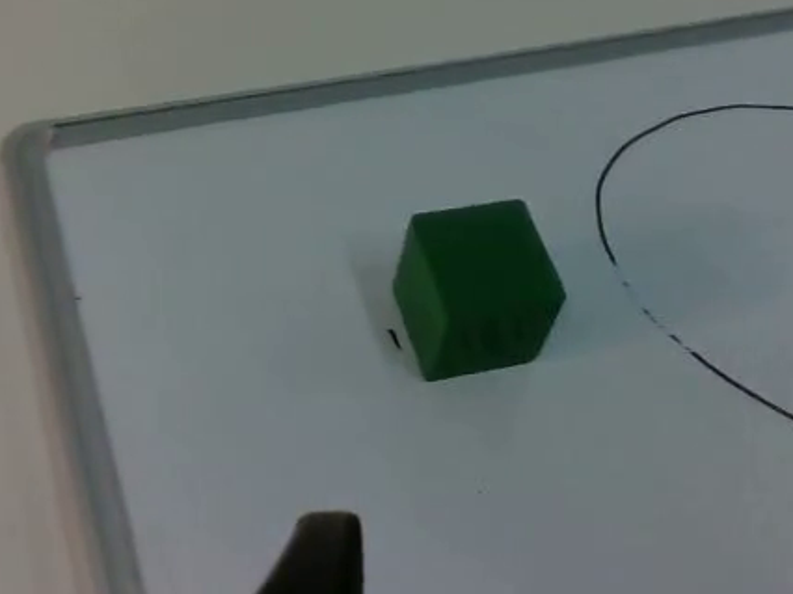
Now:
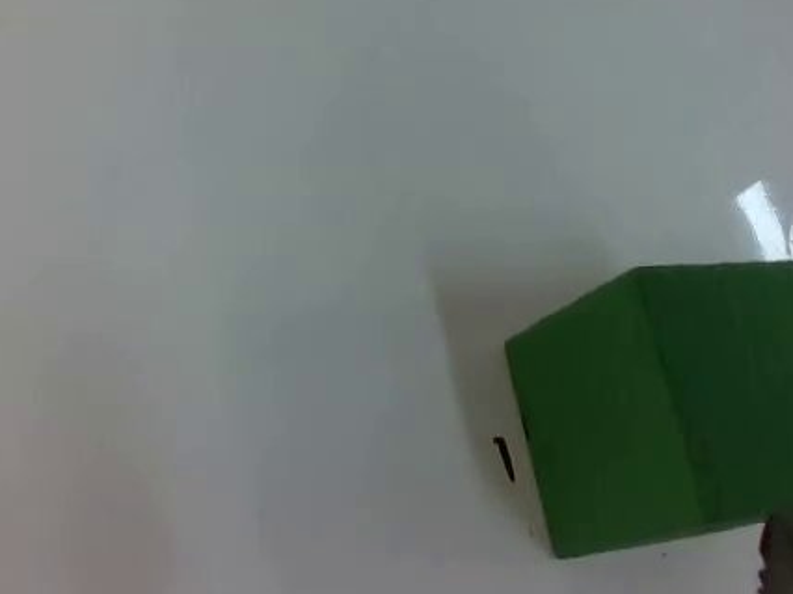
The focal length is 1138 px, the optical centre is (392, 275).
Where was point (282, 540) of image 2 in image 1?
[276, 387]
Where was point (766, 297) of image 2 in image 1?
[488, 216]
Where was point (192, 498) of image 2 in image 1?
[229, 372]
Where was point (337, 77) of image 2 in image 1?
[296, 177]
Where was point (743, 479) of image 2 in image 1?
[469, 295]
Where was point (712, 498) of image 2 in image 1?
[450, 304]
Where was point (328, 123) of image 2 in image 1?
[291, 200]
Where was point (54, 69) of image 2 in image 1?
[149, 200]
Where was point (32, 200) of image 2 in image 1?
[143, 257]
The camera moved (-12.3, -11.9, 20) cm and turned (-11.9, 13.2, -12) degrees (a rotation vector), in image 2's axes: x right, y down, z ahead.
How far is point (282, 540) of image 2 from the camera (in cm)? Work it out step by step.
Match in image 1: (276, 387)
Lens distortion: small
With the camera's turn undone = (276, 387) rotated by (11.9, -13.2, 12) degrees = (3, 93)
Shift in y = 93 − 540 = -447 px
Pixels from centre = 93 − 275 = -182 px
Depth = (focal length × move down − pixels from centre × move ahead) / shift = (1138 × (-11.9) − (-182) × 20) / (-447) = (-13542.2 − (-3640)) / (-447) = -9902.2 / (-447) = 22.2 cm
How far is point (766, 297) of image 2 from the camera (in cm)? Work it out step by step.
Match in image 1: (488, 216)
Lens distortion: small
With the camera's turn undone = (488, 216) rotated by (11.9, -13.2, 12) degrees = (260, -33)
Shift in x = 260 − 766 = -506 px
Pixels from centre = 260 − 392 = -132 px
Depth = (focal length × move right − pixels from centre × move ahead) / shift = (1138 × (-12.3) − (-132) × 20) / (-506) = (-13997.4 − (-2640)) / (-506) = -11357.4 / (-506) = 22.4 cm
